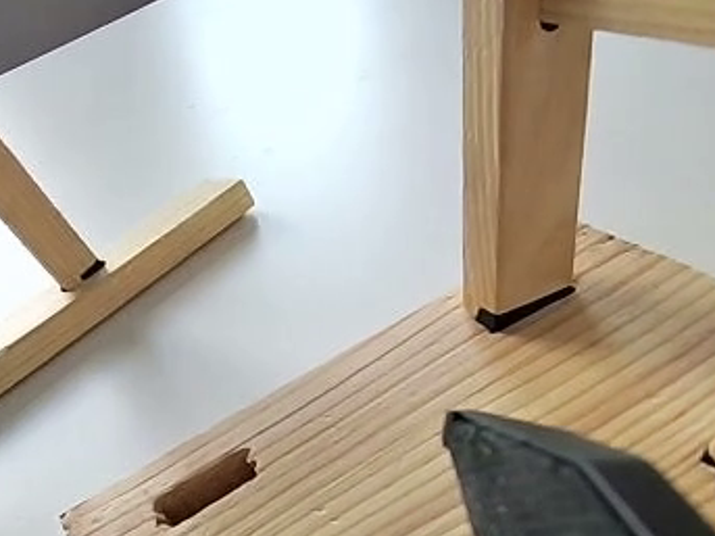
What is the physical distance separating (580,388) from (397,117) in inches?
10.45

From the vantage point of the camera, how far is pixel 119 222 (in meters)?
0.402

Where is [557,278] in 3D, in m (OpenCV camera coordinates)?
(0.069, 0.005, 0.247)

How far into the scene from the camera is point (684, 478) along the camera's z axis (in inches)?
7.30

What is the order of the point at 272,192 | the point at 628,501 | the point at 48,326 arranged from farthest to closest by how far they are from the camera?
the point at 272,192 → the point at 48,326 → the point at 628,501

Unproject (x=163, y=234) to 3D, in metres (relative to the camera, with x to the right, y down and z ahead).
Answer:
(-0.105, -0.019, 0.341)

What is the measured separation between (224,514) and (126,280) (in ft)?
0.582

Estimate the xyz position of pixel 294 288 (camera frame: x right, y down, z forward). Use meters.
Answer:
(-0.031, 0.010, 0.318)

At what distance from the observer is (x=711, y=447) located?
18.6 centimetres

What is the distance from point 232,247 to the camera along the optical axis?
0.356m

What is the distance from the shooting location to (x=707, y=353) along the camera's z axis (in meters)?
0.219

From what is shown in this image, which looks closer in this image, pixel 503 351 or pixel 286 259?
pixel 503 351

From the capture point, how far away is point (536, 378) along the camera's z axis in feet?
0.724

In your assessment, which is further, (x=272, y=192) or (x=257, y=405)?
(x=272, y=192)

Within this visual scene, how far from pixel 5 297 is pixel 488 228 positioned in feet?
0.934

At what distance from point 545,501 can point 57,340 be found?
0.943 ft

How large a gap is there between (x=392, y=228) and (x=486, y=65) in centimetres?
14.2

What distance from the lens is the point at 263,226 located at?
369mm

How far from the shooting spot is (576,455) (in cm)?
7.5

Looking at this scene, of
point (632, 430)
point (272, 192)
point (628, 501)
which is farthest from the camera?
point (272, 192)

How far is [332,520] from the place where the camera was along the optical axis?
18.3 cm

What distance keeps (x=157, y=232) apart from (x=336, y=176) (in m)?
0.114
